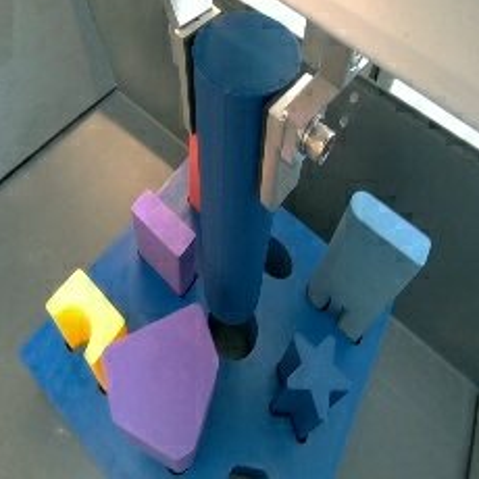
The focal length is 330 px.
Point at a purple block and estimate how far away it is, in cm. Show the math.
Pixel: (161, 377)
Edge pixels: (111, 412), (216, 378)
Size in the image = √((216 − 111)² + (412 − 378)²) = 110 px
Real size ≈ 4.9 cm
Depth = focal length × real size / size in the image = 330 × 4.9 / 110 = 14.7 cm
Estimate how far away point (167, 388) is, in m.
0.153
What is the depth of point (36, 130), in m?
0.399
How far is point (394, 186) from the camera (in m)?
0.300
